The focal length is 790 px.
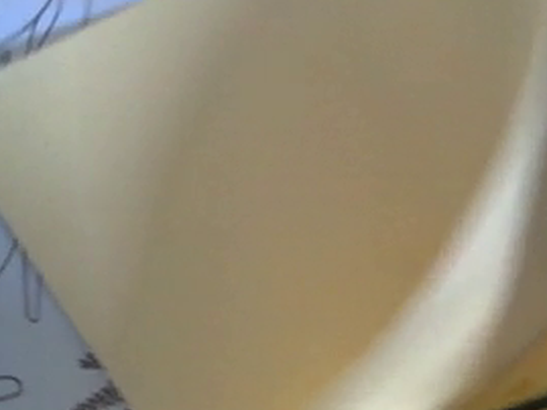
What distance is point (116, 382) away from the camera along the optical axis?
0.10 m

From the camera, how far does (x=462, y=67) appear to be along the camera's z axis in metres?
0.12

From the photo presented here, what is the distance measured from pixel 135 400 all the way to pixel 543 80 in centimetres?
7.9

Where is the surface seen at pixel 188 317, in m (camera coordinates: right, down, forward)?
(-0.011, 0.015, 0.104)

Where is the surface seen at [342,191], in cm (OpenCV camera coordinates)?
(1.0, -0.2, 11.1)

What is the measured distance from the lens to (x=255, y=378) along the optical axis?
0.357 ft

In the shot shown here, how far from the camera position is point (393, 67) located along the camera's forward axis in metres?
0.11

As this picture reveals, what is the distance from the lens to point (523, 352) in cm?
13.0

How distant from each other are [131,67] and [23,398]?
4.1cm

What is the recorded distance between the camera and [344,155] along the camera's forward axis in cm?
11.1

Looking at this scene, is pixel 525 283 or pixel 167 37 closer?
pixel 167 37

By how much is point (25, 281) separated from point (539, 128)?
0.08 meters

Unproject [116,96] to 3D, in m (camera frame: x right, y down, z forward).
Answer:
(-0.018, -0.013, 0.097)

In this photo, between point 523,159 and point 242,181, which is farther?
point 523,159

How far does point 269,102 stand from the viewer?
0.10m

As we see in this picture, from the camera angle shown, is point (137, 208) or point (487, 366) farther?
point (487, 366)

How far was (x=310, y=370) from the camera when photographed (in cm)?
11.2

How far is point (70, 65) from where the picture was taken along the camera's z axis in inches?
3.73

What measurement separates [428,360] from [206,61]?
2.23 inches

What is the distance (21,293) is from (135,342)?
15 millimetres

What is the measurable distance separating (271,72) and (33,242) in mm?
36
